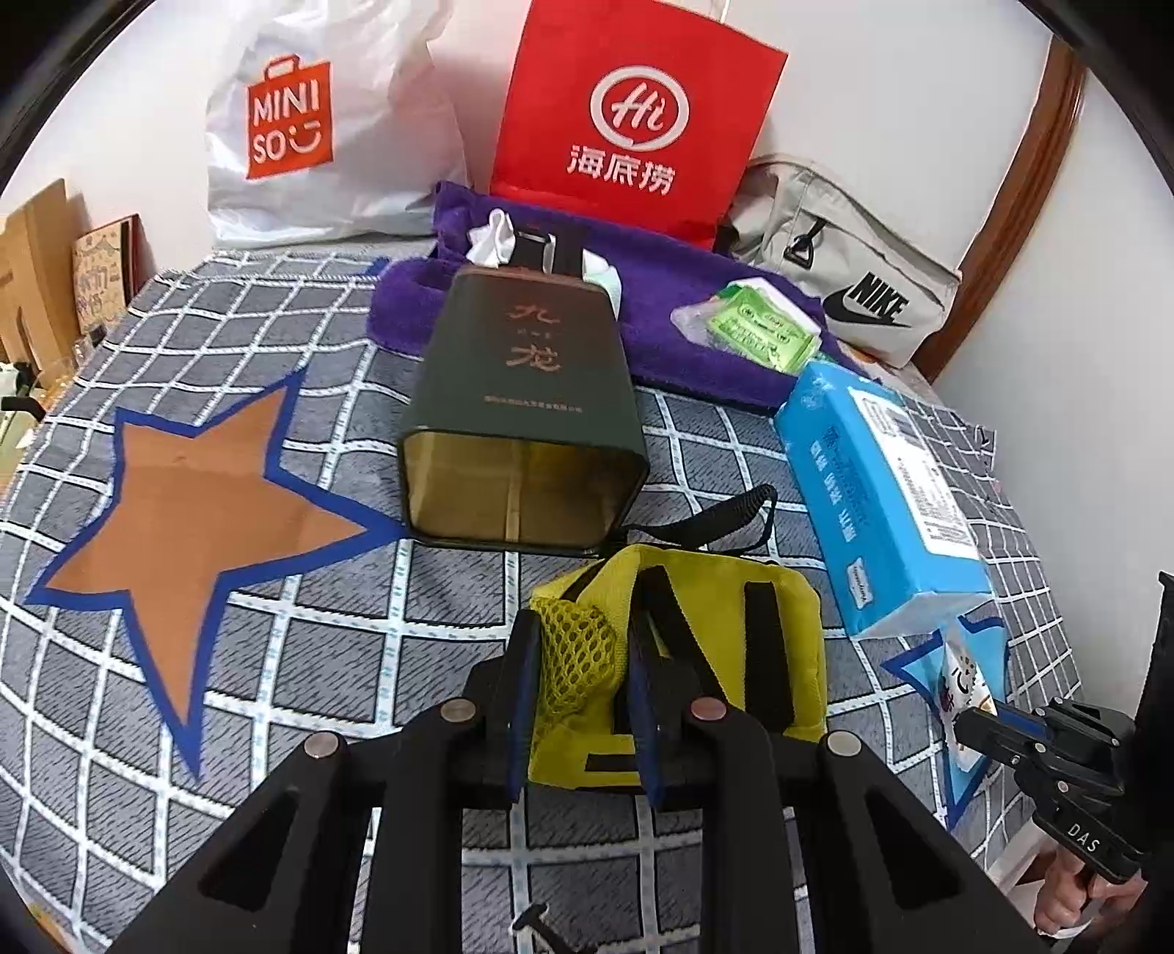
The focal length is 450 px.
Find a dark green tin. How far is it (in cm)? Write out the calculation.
Position in the image: (522, 397)
Edge pixels: (412, 401), (638, 418)
Size in pixels = sqrt((638 - 412)^2 + (418 - 401)^2) = 227 px
Physical size: about 7.3 cm
Distance = focal length * physical size / size in pixels = 450 * 7.3 / 227 = 14.5 cm
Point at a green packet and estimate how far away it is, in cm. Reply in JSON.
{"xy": [764, 331], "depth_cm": 28.4}
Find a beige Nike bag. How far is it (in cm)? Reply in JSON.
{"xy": [844, 272], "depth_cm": 37.2}
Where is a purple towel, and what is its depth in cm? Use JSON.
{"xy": [661, 294], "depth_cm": 35.1}
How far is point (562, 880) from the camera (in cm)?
10.7
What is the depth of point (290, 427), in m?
0.182
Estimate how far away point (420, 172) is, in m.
0.273
